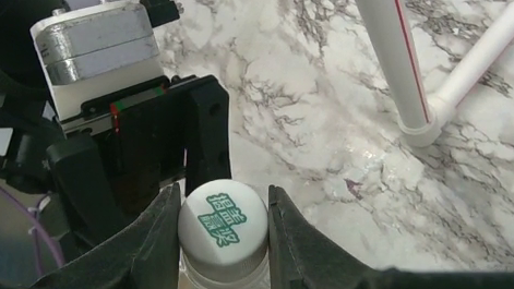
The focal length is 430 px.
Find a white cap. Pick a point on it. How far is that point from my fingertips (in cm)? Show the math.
Where the fingertips would meet: at (228, 196), depth: about 14.9 cm
White cap: at (224, 227), depth: about 12.6 cm
Forward = object depth - fingertip depth = 12.6 - 14.9 = -2.3 cm
Right of the fingertips: about 0.0 cm
Down from the fingertips: about 0.6 cm
Straight-line distance = sqrt(forward^2 + right^2 + down^2) = sqrt((-2.3)^2 + 0.0^2 + 0.6^2) = 2.4 cm
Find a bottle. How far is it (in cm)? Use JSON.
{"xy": [226, 249], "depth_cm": 12.3}
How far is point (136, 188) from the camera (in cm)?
25.9
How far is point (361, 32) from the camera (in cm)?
50.2
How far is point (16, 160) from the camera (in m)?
0.486
